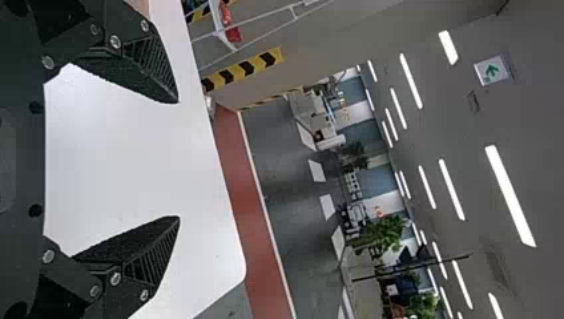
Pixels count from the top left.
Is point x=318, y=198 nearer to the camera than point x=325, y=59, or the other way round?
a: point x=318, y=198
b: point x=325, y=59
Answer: b
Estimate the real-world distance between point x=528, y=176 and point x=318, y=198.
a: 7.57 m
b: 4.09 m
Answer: b
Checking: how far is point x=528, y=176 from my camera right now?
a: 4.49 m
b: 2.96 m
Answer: b
